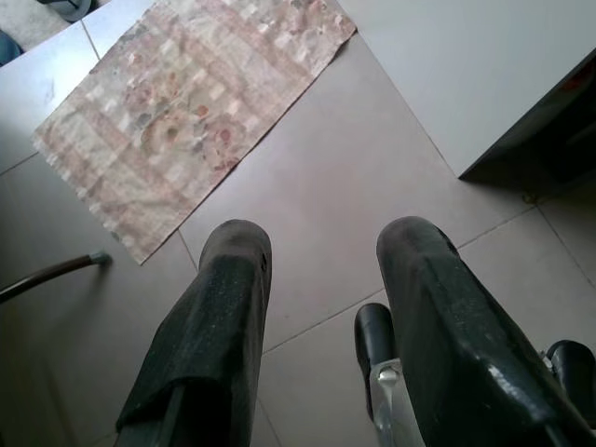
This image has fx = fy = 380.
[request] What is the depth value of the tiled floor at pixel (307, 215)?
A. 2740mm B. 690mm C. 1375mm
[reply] B
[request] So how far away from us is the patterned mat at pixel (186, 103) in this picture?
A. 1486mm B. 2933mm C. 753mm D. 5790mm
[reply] C
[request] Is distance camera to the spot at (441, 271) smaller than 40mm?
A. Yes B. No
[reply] B
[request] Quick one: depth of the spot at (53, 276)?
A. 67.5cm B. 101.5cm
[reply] A
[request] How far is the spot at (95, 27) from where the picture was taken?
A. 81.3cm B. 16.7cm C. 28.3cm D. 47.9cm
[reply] A
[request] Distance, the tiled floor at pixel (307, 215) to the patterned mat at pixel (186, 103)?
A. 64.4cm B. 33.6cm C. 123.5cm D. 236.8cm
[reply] B
